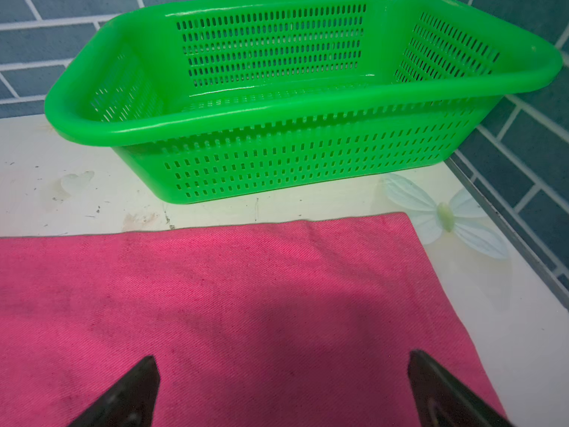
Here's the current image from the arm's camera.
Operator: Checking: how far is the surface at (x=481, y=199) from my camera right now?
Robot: About 25.2 cm from the camera.
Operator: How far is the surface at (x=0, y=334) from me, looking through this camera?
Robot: Roughly 15.5 cm.
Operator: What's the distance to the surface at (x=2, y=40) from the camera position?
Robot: 32.0 cm from the camera.
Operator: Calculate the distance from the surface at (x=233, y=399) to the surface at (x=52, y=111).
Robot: approx 19.9 cm
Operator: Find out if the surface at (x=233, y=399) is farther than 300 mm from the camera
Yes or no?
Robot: No
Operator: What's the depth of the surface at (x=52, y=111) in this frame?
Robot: The camera is 15.5 cm from the surface at (x=52, y=111).
